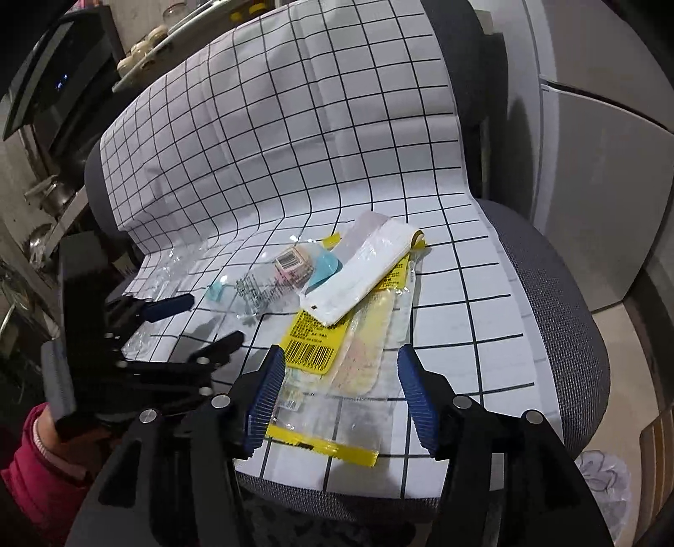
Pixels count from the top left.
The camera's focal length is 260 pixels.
Q1. From the viewpoint of this shot, is pixel 270,305 under 0.1 m away? Reply YES or NO.
A1. NO.

Q2. Of pixel 207,420 and pixel 530,371, which has the smaller depth?
A2. pixel 207,420

Q3. Depth reading at pixel 463,412 (metres)? Number only.
A3. 0.070

Q4. What is the distance between the camera and pixel 365,172 (metres)? Number only.
A4. 0.339

Q5. From the camera, how far is pixel 387,235 (metres)? Number only.
A5. 0.242

Q6. Depth of pixel 177,131 from the viewer (metres)? Number only.
A6. 0.306

Q7. need distance pixel 207,420 to pixel 387,235
(in metres) Number only.
A7. 0.217

